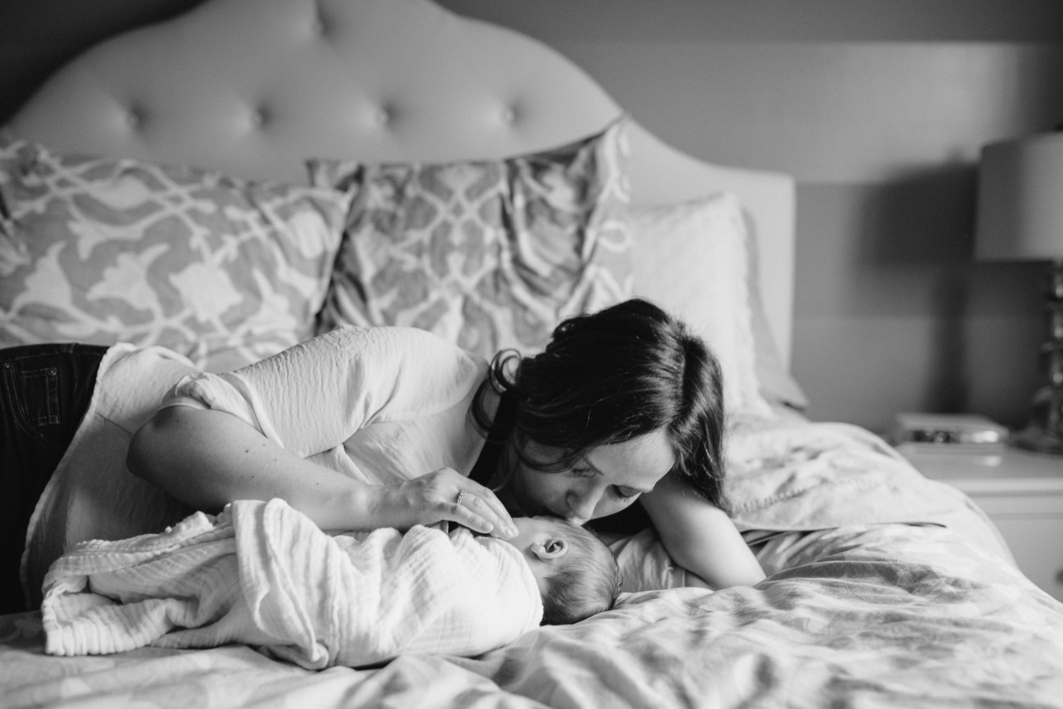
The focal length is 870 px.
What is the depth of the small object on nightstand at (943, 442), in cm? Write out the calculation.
Endpoints: (891, 434), (1007, 441)
True size ≈ 27.7 cm
Apparent size = √((1007 − 891)² + (441 − 434)²) = 116 px
Distance = focal length × true size ÷ apparent size = 870 × 27.7 ÷ 116 = 207.8 cm
